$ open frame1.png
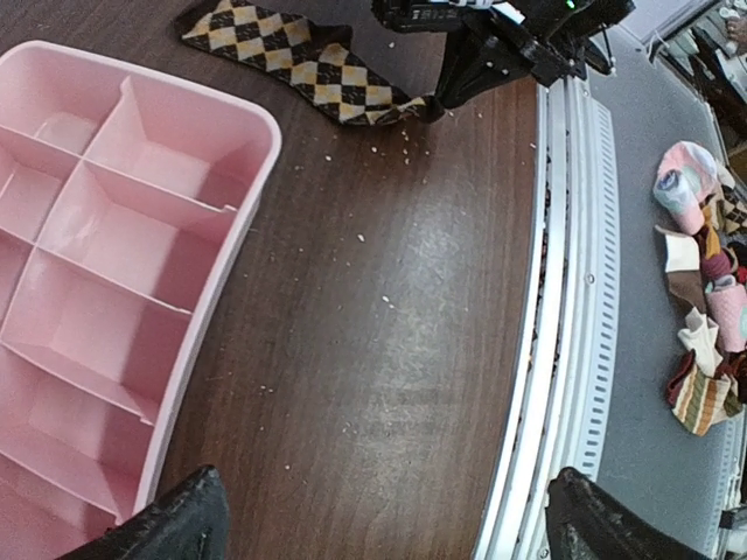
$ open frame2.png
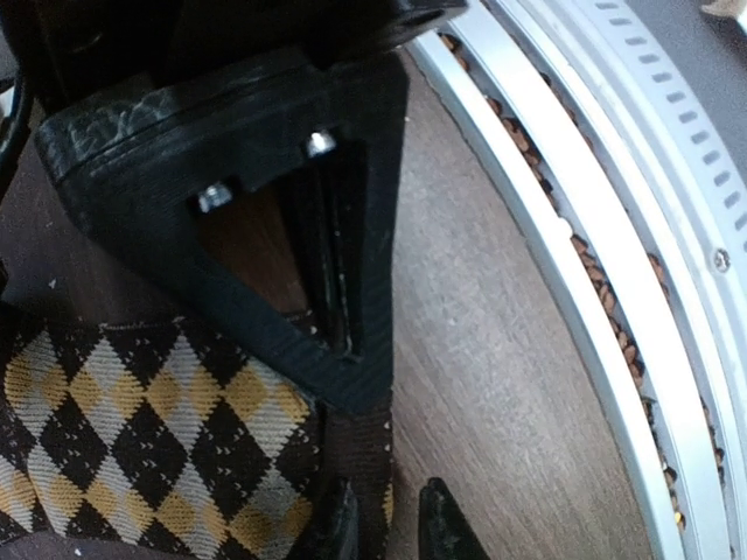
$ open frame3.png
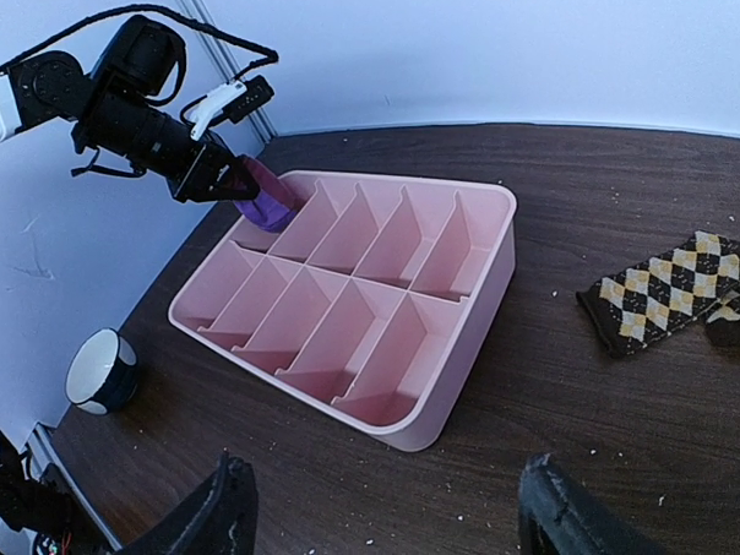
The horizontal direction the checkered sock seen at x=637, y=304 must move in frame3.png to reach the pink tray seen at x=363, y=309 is left.
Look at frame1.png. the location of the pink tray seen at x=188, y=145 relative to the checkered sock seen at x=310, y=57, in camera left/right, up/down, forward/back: 3.0 in to the left, 4.1 in down and 2.3 in back
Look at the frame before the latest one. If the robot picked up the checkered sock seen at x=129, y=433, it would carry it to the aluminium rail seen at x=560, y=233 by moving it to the right in the frame.
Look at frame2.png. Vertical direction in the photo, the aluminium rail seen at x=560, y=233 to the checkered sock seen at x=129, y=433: down.
